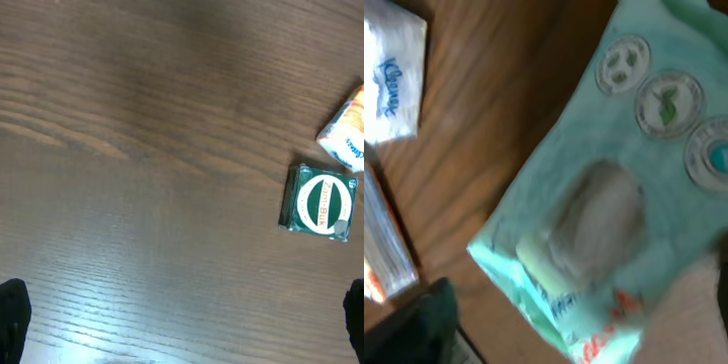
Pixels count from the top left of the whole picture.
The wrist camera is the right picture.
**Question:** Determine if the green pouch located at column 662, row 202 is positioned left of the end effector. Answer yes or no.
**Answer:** no

